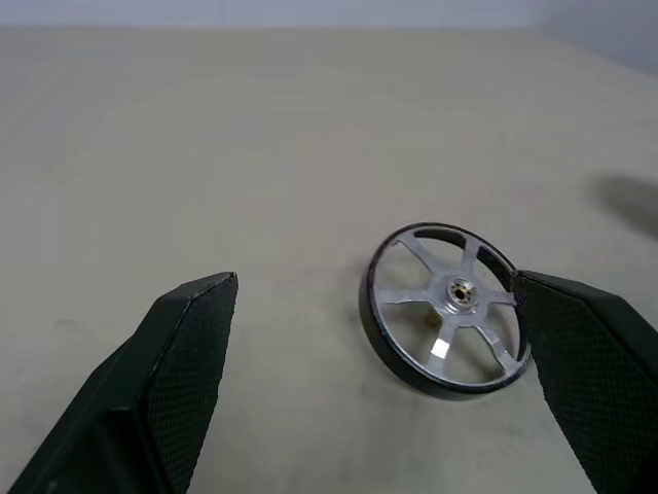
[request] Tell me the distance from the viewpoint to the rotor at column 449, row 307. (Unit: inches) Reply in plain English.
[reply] Measured from the camera, the rotor at column 449, row 307 is 6.6 inches away.
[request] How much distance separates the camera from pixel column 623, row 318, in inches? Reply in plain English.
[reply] As far as I can tell, pixel column 623, row 318 is 2.7 inches from the camera.
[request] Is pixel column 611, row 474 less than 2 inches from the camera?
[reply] no
